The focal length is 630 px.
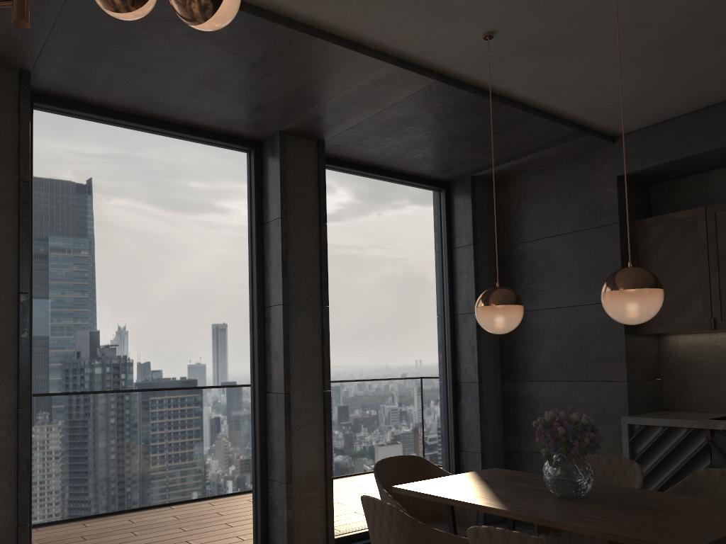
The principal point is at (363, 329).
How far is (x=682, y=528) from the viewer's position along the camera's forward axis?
7.29 feet

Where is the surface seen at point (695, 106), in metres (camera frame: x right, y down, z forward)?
(2.24, -1.50, 4.21)

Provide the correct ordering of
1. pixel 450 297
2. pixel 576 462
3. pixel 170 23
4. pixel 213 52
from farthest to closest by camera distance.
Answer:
1. pixel 450 297
2. pixel 213 52
3. pixel 170 23
4. pixel 576 462

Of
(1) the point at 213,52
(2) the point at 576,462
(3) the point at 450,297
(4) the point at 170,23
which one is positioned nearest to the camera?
(2) the point at 576,462

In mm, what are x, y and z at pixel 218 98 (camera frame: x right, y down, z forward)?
(-868, -1393, 3767)

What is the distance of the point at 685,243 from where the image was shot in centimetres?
446

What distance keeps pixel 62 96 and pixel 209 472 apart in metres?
2.49

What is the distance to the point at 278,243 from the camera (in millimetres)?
4288

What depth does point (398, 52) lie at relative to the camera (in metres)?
3.37

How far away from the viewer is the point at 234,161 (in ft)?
14.5

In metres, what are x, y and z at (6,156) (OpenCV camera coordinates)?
(-1.88, -0.91, 3.30)

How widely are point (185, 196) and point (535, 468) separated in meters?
3.53

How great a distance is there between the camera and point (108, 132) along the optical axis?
3893 millimetres

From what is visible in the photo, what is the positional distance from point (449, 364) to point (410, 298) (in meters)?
0.71

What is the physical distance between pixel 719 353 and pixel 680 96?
1.85m

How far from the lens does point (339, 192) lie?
4.96m

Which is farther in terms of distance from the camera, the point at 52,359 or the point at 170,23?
the point at 52,359

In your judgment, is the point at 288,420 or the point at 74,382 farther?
the point at 288,420

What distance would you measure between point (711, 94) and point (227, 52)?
10.00 ft

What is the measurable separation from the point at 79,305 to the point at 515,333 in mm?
3493

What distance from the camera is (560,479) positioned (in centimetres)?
271

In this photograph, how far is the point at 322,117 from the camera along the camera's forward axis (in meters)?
4.11

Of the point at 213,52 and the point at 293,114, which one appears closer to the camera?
the point at 213,52
